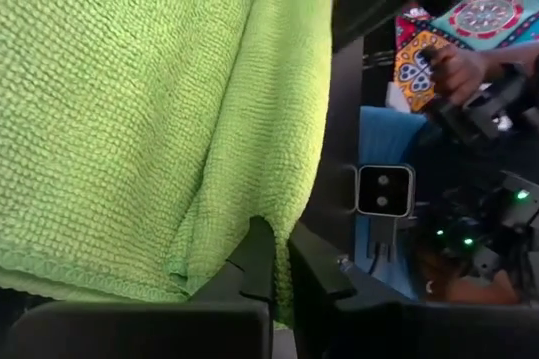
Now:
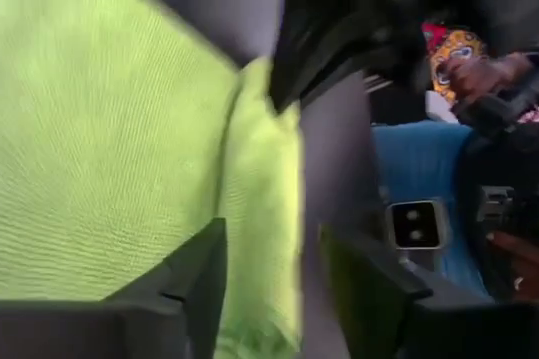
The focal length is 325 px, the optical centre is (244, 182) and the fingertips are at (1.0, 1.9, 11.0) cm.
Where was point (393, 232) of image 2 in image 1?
[358, 196]
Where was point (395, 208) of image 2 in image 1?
[365, 170]
